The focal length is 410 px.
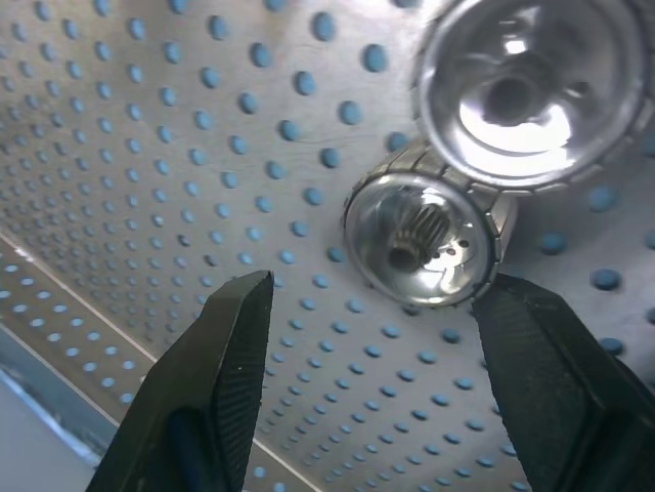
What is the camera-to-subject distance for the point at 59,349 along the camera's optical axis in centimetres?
24.1

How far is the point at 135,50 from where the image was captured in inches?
5.04

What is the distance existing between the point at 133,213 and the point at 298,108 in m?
0.105

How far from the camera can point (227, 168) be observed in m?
0.134

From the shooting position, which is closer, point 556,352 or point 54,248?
point 556,352

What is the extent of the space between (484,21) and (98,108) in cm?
14.0

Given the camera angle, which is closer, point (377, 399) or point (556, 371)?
point (556, 371)

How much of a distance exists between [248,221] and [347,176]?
0.046 metres

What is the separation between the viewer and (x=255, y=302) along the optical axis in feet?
0.290

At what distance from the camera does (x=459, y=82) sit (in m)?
0.082

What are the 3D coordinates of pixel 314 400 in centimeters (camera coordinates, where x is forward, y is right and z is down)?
(18.4, -0.7, 7.0)

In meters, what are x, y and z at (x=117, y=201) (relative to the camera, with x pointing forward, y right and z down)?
(0.178, -0.095, -0.020)

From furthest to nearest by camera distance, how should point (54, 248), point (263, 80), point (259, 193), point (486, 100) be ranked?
point (54, 248) → point (259, 193) → point (263, 80) → point (486, 100)

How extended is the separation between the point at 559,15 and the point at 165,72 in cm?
11.0

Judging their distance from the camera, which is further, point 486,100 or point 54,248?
point 54,248

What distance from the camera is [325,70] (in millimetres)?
101

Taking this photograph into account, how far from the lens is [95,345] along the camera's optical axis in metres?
0.248

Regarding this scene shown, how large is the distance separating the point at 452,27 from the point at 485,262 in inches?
1.85

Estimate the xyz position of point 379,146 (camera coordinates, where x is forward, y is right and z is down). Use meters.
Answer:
(0.103, 0.013, -0.026)

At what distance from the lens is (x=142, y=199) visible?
16.8 centimetres

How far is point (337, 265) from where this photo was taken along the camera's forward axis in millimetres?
133

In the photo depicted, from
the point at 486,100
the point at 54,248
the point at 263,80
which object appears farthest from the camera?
the point at 54,248
